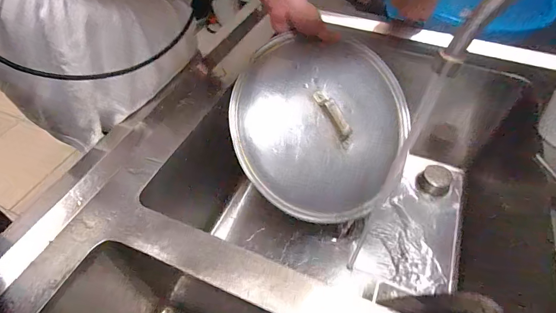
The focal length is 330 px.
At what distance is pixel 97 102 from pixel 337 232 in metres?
0.49

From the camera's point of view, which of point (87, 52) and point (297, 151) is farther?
point (297, 151)

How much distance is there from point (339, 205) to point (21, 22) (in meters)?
0.50

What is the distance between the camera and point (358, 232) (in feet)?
2.26

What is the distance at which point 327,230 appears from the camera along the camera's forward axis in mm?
690

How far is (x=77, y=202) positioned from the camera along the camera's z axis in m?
0.42

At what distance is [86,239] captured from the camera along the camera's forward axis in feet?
1.28

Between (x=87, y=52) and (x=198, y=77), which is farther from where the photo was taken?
(x=198, y=77)

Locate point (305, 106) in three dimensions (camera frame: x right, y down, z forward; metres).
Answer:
(0.048, -0.086, 0.572)

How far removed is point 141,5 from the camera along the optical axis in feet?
1.33

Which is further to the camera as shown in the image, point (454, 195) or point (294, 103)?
point (454, 195)

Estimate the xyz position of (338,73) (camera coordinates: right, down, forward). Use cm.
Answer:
(11.0, -15.1, 60.3)

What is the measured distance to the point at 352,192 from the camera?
58.6 cm

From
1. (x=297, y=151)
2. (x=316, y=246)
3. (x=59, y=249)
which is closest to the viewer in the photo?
(x=59, y=249)

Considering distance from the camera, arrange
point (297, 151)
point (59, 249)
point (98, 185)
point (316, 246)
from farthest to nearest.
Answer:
point (316, 246) > point (297, 151) > point (98, 185) > point (59, 249)

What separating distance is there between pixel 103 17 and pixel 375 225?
0.61m

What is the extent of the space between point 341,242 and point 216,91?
391 mm

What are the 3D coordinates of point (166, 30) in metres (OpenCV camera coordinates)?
(-0.153, -0.173, 0.452)

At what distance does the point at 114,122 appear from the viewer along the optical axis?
49.3 centimetres

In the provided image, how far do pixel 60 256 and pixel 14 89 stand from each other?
9.20 inches

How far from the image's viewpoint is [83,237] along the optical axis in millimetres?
391

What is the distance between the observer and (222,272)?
37.2 cm

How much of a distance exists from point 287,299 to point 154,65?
1.181ft
